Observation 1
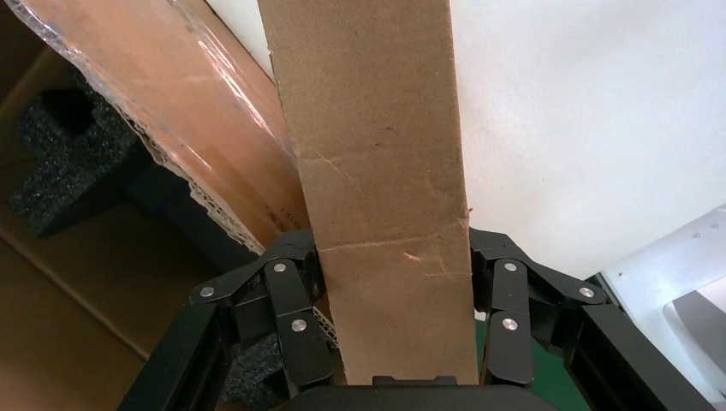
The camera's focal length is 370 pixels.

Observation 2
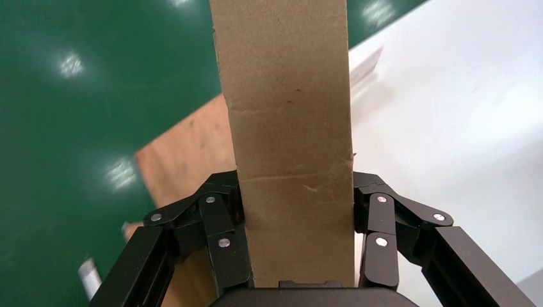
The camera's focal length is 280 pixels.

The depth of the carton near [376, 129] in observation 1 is 4.6 inches.
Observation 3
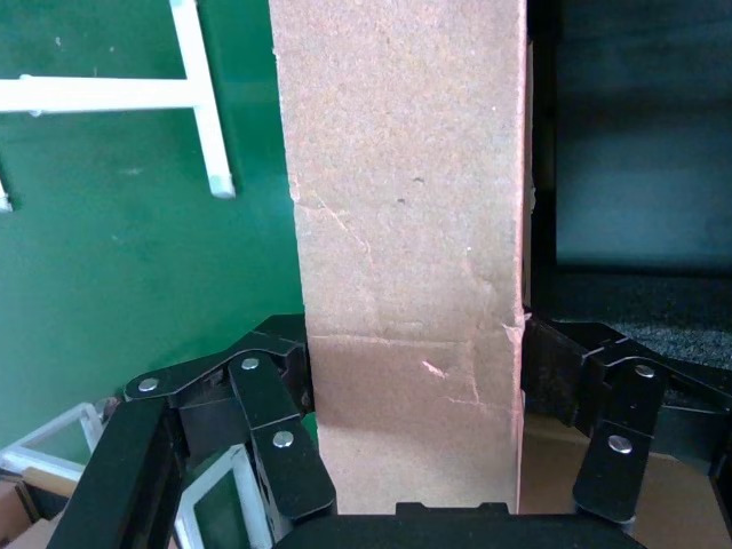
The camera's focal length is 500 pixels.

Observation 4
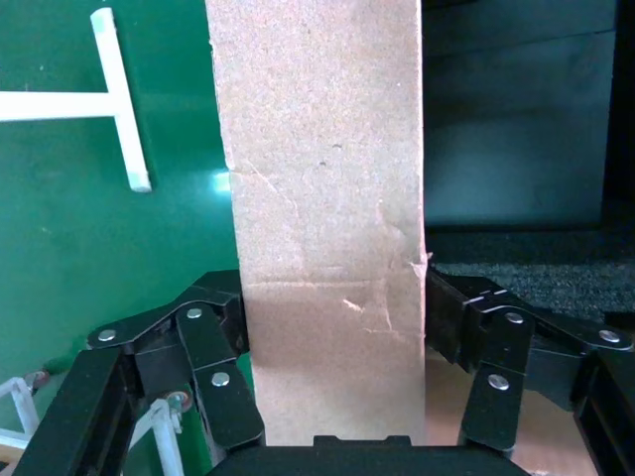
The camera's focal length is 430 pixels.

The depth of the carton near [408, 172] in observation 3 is 4.6 inches.
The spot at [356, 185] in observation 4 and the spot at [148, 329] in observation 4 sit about 2.7 inches from each other.
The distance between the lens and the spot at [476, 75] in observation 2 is 20.9 inches.
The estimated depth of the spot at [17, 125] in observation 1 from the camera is 12.7 inches.
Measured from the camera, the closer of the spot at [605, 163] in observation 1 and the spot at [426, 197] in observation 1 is the spot at [426, 197] in observation 1.
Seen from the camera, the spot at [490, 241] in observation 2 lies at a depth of 20.9 inches.
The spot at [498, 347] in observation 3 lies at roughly 4.9 inches from the camera.
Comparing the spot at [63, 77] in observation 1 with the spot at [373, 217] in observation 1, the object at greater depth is the spot at [63, 77] in observation 1.
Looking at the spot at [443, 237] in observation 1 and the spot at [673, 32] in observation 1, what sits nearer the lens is the spot at [443, 237] in observation 1.
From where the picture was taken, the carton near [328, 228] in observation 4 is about 4.9 inches away.
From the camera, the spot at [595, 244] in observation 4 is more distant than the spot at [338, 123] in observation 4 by 10.6 inches.
